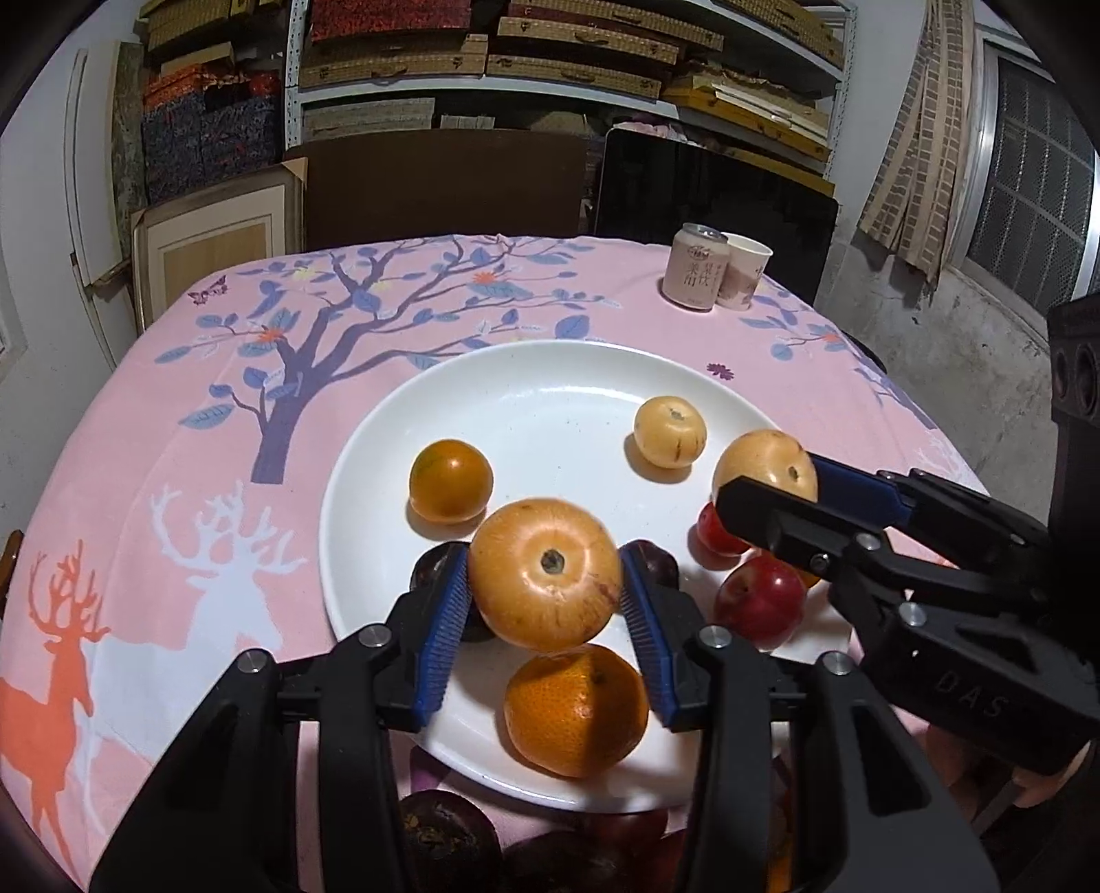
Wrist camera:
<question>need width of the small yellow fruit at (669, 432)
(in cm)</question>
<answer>Approximately 4.2 centimeters.</answer>
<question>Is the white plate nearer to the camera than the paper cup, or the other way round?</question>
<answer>The white plate.</answer>
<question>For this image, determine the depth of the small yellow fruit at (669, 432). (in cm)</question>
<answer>Approximately 21.7 centimeters.</answer>
